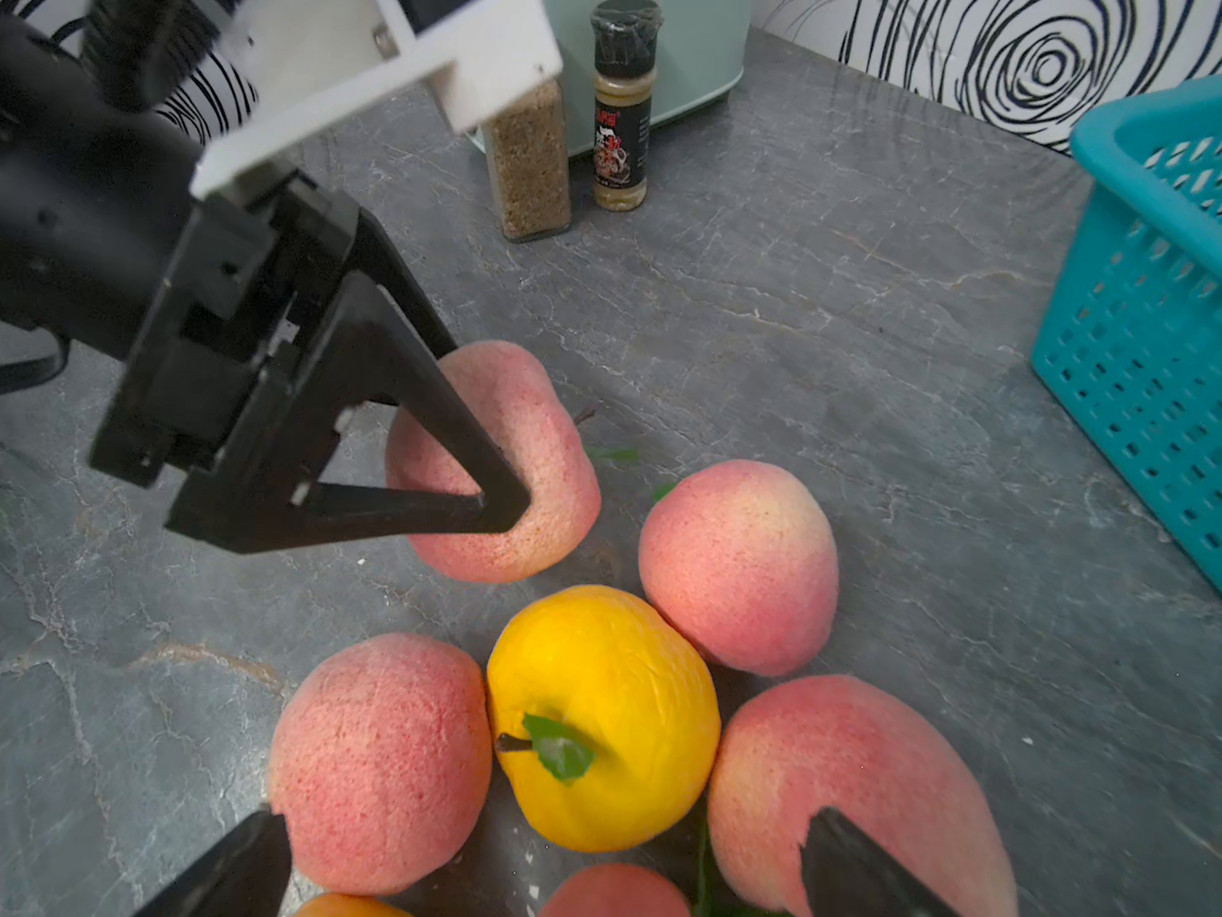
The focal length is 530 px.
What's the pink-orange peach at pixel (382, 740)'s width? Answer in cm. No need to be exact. Roughly 7 centimetres.
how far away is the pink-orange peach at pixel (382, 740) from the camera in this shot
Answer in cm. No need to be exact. Its depth is about 16 centimetres.
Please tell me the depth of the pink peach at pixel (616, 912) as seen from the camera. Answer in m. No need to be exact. Roughly 0.14 metres from the viewpoint.
